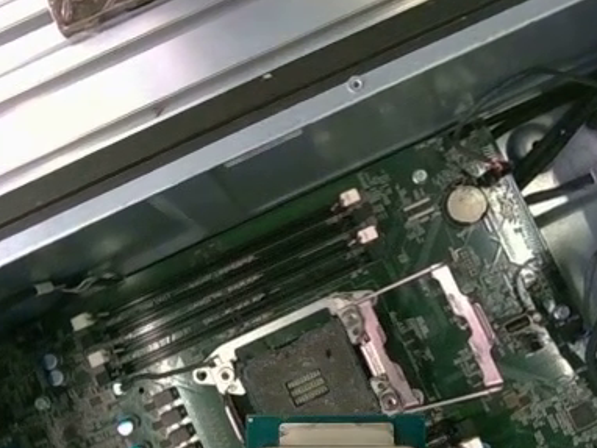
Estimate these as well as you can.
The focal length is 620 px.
How far are the point at (3, 56) and the cpu cover at (436, 344) from each other?
Answer:
approx. 296 mm
What distance is the point at (246, 16) from the camera at?
Answer:
approx. 365 mm
Compute the depth of the cpu cover at (436, 344) in camera coordinates.
Answer:
approx. 315 mm
What's the depth of the point at (3, 56) in this frame?
Answer:
approx. 369 mm
I'm trying to figure out if the point at (224, 138) or the point at (197, 46) is closer to the camera. Which?
Answer:
the point at (224, 138)
